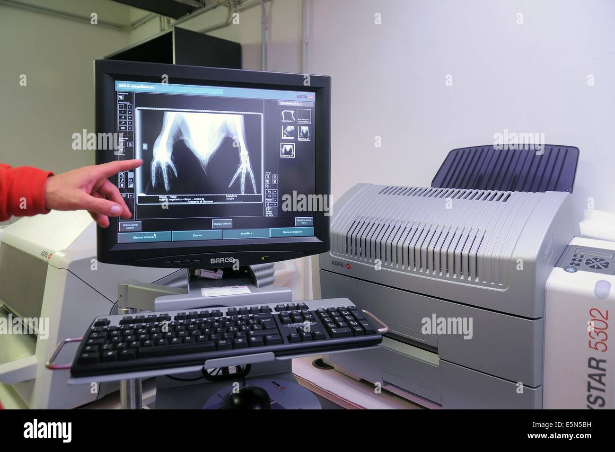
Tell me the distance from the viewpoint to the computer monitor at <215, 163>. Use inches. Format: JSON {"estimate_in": 39.2}
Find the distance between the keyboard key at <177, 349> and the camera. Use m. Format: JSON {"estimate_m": 0.806}
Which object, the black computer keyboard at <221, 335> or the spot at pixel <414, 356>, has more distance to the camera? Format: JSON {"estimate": "spot at pixel <414, 356>"}
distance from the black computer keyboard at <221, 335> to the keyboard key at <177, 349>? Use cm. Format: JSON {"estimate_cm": 7.3}
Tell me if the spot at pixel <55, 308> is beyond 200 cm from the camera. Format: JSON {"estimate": false}
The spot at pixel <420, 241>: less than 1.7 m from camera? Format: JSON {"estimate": true}
